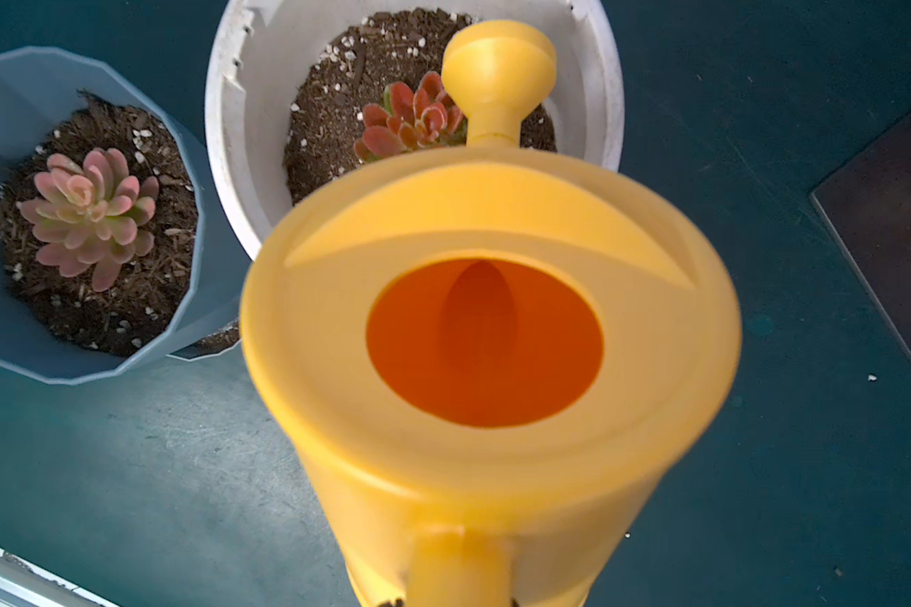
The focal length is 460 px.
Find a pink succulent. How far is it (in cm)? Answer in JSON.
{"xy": [92, 207], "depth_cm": 22.6}
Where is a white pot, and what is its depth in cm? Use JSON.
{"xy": [279, 24], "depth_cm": 19.4}
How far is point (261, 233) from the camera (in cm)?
19.3
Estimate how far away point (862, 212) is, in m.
0.331
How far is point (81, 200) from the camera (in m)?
0.223
